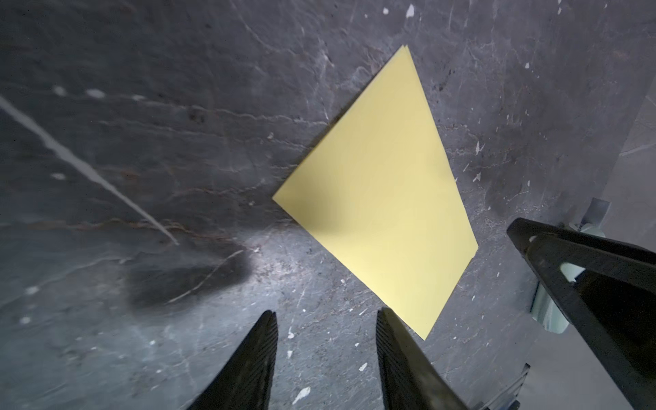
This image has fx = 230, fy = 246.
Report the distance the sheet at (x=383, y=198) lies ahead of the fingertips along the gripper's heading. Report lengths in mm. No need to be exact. Still 61 millimetres.
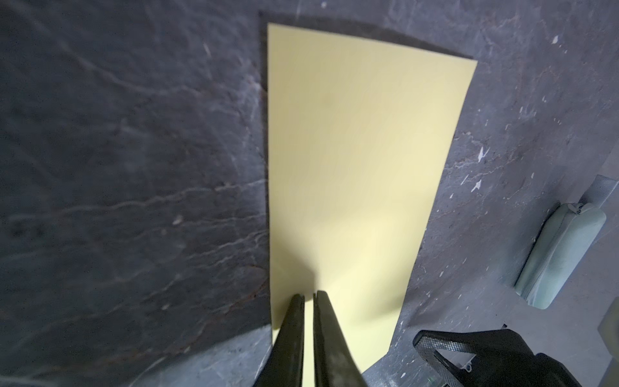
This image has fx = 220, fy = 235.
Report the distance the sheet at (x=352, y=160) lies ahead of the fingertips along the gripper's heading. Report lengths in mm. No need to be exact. Still 15 millimetres.
